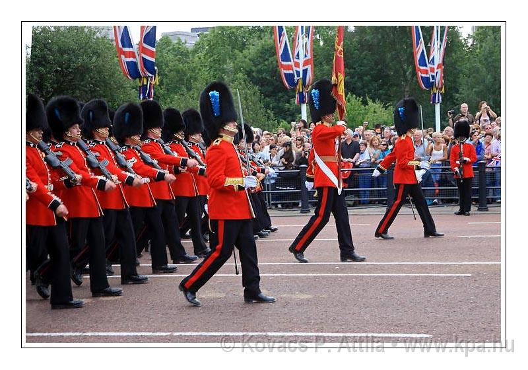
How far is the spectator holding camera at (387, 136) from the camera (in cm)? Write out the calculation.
Edge pixels: (390, 127), (387, 144)
Physical size ≈ 32.9 cm
Size in pixels = √((390 − 387)² + (144 − 127)²) = 17 px
Focal length ≈ 860 px
Depth = focal length × physical size ÷ size in pixels = 860 × 32.9 ÷ 17 = 1664.4 cm
